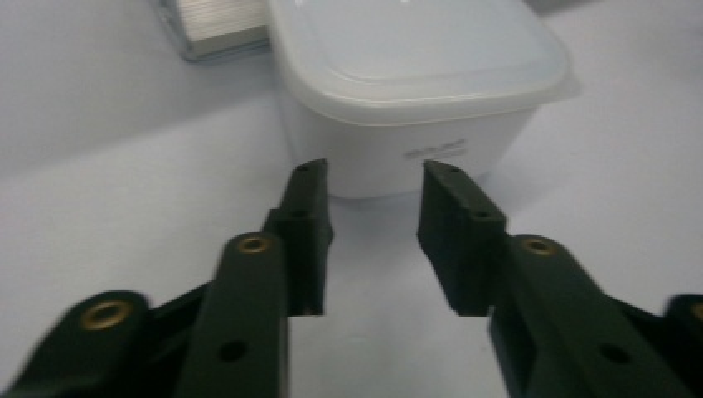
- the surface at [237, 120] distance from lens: 18.7cm
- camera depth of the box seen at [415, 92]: 12.4cm
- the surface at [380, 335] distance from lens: 13.4cm
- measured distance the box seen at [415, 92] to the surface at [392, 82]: 0.9cm
